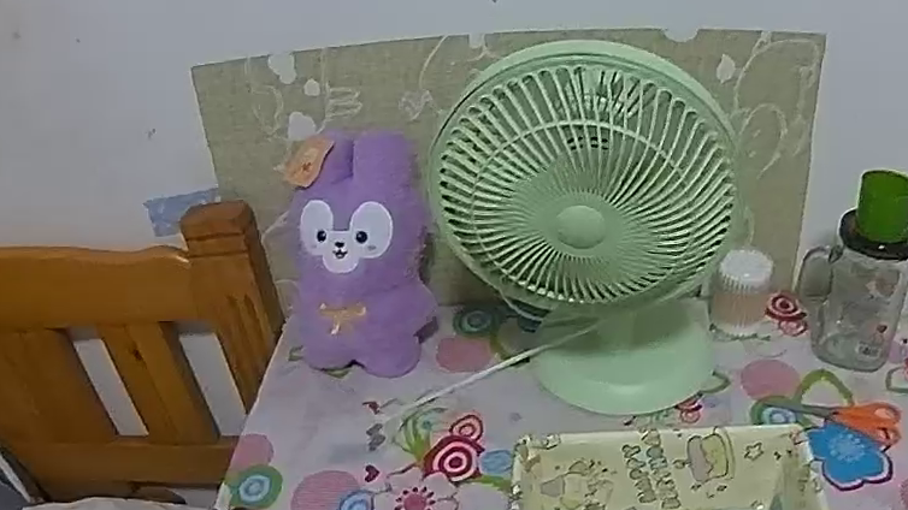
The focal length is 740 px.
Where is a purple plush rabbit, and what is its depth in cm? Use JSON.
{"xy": [360, 258], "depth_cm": 64.0}
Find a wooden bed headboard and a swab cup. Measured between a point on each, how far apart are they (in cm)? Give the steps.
Wooden bed headboard: pixel (23, 354), depth ~ 76.1 cm
Swab cup: pixel (742, 294), depth ~ 69.8 cm
Difference across the image ~ 86.1 cm
Depth difference = 76.1 - 69.8 = 6.3 cm
Straight-line distance = sqrt(difference across the image**2 + depth difference**2) = sqrt(86.1**2 + 6.3**2) = 86.3 cm
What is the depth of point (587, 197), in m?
0.472
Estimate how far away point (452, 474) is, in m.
0.593
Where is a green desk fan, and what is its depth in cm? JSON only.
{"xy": [589, 221], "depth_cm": 48.2}
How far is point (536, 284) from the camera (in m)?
0.536
